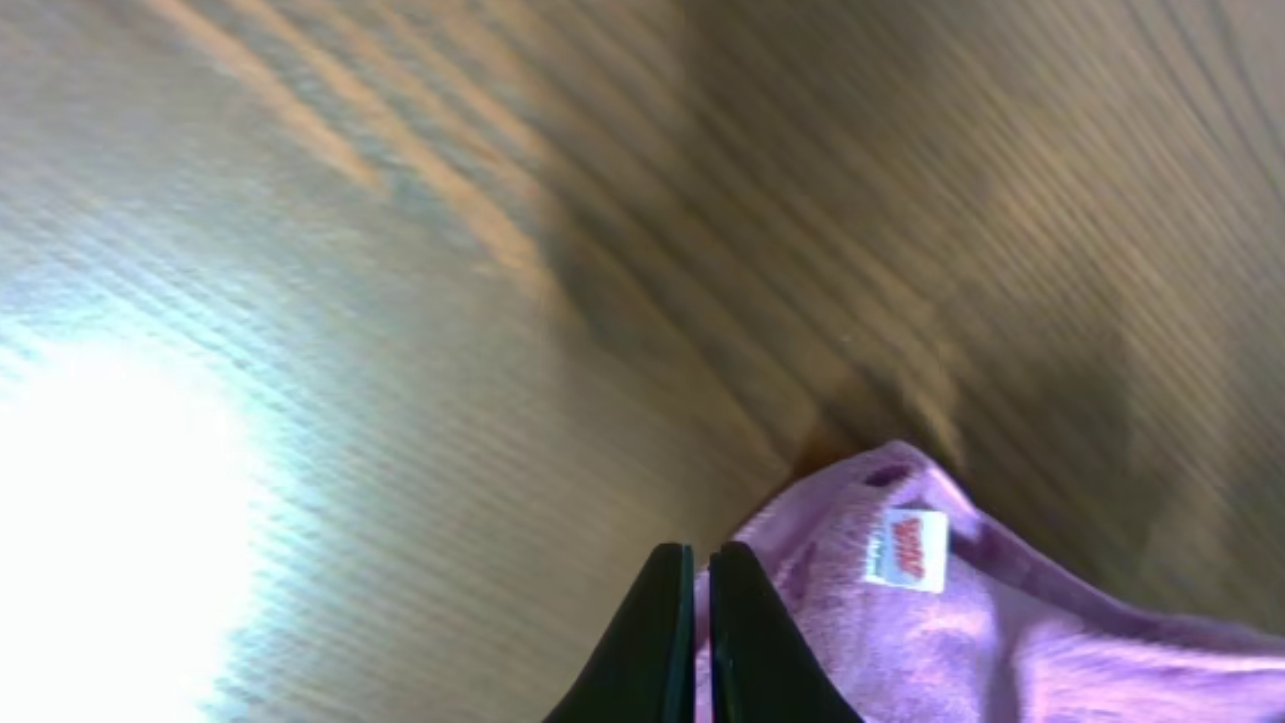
For a 41 millimeters opening, is the small white label seen at (x=908, y=542) narrow enough?
Answer:
yes
Quick one: depth of the cloth? A rough figure will do. Tell me briefly.
Answer:
The cloth is at a depth of 199 millimeters.
What is the direct line distance between the cloth seen at (x=1020, y=646) and the small white label seen at (x=908, y=542)? A rough figure will do. Answer in a sentence.
Answer:
Taking depth into account, the cloth seen at (x=1020, y=646) and the small white label seen at (x=908, y=542) are 51 millimeters apart.
